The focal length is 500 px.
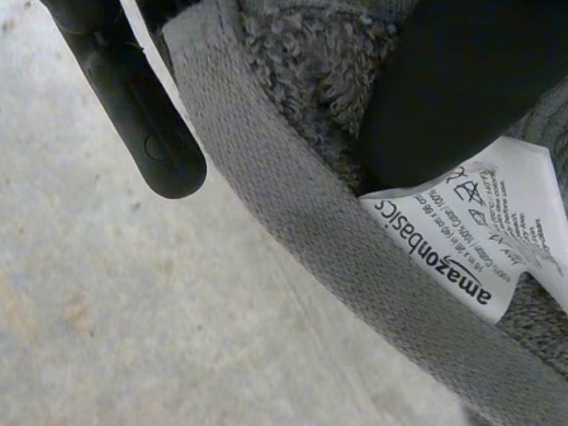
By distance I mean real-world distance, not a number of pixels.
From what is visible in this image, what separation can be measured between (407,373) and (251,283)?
0.812 feet

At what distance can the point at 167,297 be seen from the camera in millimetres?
625

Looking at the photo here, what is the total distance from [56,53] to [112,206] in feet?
0.703

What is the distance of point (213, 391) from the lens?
0.617m

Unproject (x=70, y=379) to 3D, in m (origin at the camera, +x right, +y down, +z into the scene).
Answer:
(-0.242, 0.189, 0.584)

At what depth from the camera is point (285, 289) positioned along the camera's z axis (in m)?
0.661

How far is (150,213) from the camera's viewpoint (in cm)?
63.8

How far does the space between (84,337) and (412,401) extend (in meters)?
0.427

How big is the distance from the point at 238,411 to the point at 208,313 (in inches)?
4.84

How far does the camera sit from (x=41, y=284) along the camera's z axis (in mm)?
594

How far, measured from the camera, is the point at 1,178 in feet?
1.982

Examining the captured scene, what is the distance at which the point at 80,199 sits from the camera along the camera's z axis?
2.039 feet

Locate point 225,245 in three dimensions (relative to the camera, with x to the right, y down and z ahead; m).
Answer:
(-0.076, 0.041, 0.653)

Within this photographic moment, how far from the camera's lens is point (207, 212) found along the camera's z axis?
65.6 cm

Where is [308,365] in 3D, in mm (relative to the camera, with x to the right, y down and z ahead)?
(32, 196, 650)

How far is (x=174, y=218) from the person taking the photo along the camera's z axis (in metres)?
0.644

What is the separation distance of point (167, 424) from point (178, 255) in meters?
0.197

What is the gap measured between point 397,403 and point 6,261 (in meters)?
0.517
